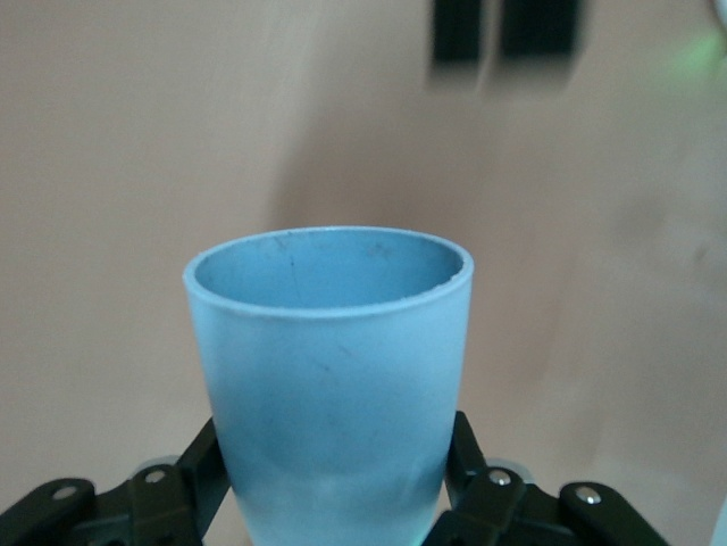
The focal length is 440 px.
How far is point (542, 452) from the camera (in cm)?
57.8
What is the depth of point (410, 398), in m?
0.119
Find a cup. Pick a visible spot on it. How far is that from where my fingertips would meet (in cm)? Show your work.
Where the fingertips would meet: pixel (339, 444), depth ≈ 16.4 cm
Cup: pixel (332, 329), depth ≈ 9.9 cm
Ahead = object depth - fingertip depth = 9.9 - 16.4 = -6.5 cm
Right of the fingertips ≈ 0.3 cm
Down from the fingertips ≈ -5.1 cm
Distance = sqrt(ahead^2 + right^2 + down^2) = sqrt((-6.5)^2 + 0.3^2 + (-5.1)^2) = 8.3 cm
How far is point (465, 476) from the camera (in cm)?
12.0
